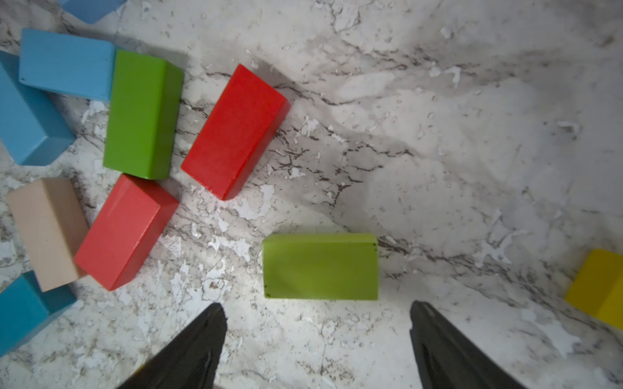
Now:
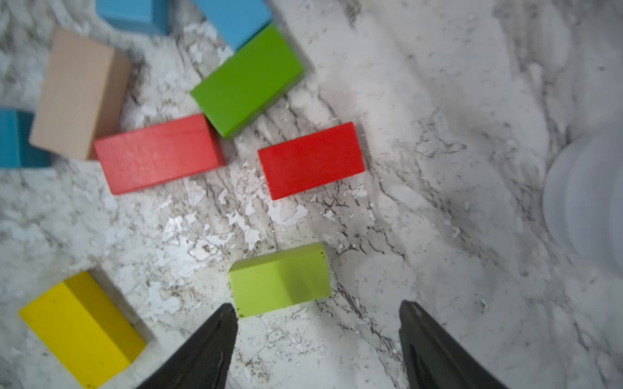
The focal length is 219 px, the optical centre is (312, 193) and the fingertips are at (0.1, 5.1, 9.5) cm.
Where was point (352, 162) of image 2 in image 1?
[266, 101]
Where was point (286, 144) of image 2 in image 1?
[198, 139]
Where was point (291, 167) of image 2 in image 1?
[216, 155]
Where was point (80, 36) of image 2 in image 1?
[22, 189]
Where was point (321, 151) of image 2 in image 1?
[230, 118]
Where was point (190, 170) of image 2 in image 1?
[145, 227]
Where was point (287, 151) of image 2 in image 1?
[203, 145]
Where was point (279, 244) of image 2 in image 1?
[269, 236]
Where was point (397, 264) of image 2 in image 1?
[406, 166]
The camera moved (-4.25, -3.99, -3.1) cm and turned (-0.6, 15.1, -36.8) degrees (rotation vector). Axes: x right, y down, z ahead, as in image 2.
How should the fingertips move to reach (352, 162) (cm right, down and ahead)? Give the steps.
Match in image 1: (266, 101)
Lens distortion: small
Without the rotation = (266, 101) rotated by (0.6, -15.1, 36.8) degrees = (277, 65)
Disparity in y = 65 - 162 = -97 px
Pixels from centre = 65 - 193 = -128 px
Depth = (focal length * move down - pixels from centre * move ahead) / disparity = (219 * (-3.99) - (-128) * (-3.1)) / (-97) = (-873.81 - 396.8) / (-97) = -1270.61 / (-97) = 13.1 cm
Right of the camera ≈ 2.4 cm
Down from the camera ≈ -1.7 cm
Offset = (right, down, depth) - fingertips = (2.4, -1.7, 13.1) - (0.1, 5.1, 9.5) = (2.3, -6.8, 3.6) cm
If I closed now, would that point be between the fingertips? no
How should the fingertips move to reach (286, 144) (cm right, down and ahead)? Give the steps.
Match in image 1: (198, 139)
Lens distortion: small
Without the rotation = (198, 139) rotated by (0.6, -15.1, 36.8) degrees = (186, 41)
Disparity in y = 41 - 144 = -103 px
Pixels from centre = 41 - 193 = -152 px
Depth = (focal length * move down - pixels from centre * move ahead) / disparity = (219 * (-3.99) - (-152) * (-3.1)) / (-103) = (-873.81 - 471.2) / (-103) = -1345.01 / (-103) = 13.1 cm
Right of the camera ≈ -1.6 cm
Down from the camera ≈ -2.7 cm
Offset = (right, down, depth) - fingertips = (-1.6, -2.7, 13.1) - (0.1, 5.1, 9.5) = (-1.7, -7.8, 3.6) cm
If I closed now, would that point be between the fingertips? no
